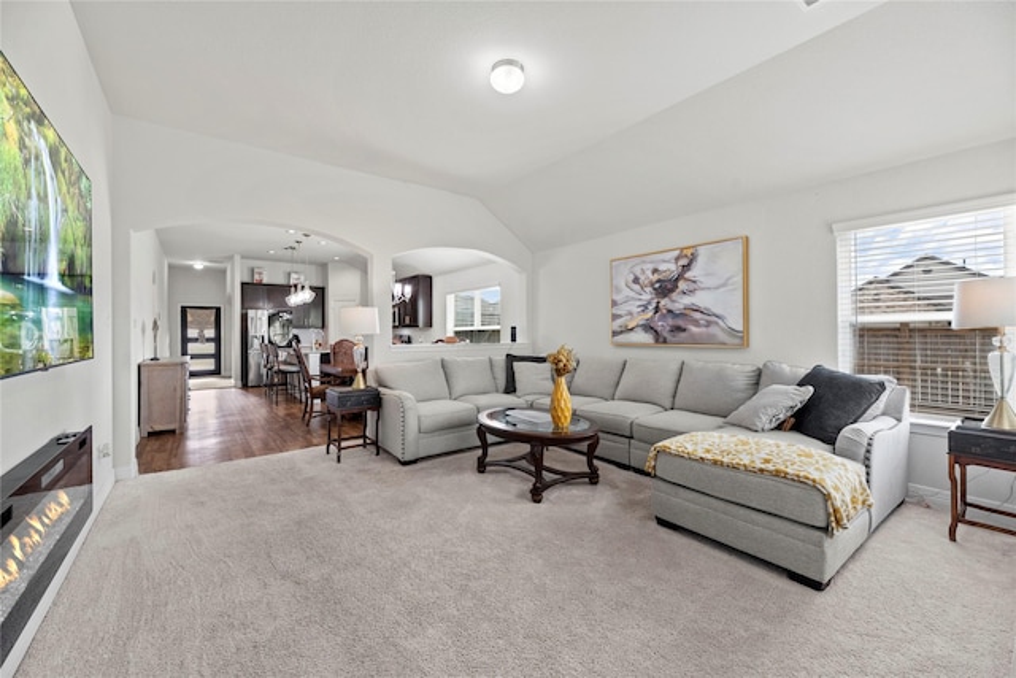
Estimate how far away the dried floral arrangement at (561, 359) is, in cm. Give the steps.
Edge pixels: (561, 345), (561, 376)
Actual size ≈ 24.6 cm
Apparent size = 376 − 345 = 31 px
Focal length ≈ 430 px
Distance from the camera = focal length × actual size / apparent size = 430 × 24.6 / 31 = 341.2 cm
